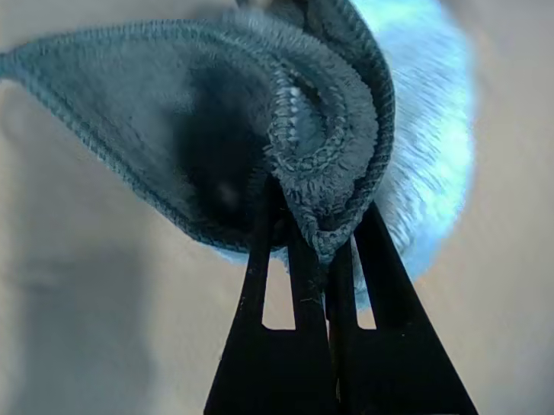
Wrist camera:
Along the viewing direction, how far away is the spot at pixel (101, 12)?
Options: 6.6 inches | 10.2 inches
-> 10.2 inches
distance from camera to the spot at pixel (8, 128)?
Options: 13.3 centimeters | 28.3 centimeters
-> 28.3 centimeters
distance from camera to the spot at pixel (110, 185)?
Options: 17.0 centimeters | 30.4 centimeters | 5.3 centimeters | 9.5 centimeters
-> 30.4 centimeters
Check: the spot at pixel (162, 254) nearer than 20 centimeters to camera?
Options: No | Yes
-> No
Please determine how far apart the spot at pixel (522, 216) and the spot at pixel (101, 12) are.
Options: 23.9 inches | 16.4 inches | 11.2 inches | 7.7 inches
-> 11.2 inches
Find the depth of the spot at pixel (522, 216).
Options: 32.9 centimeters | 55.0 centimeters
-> 32.9 centimeters
